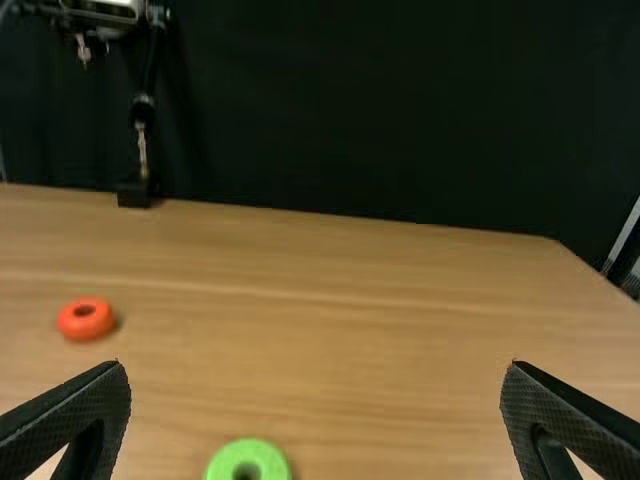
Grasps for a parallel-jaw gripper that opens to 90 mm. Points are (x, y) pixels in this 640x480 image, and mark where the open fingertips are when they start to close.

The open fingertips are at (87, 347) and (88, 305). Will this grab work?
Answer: Yes

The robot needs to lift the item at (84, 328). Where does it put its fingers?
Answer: [[46, 335], [126, 316]]

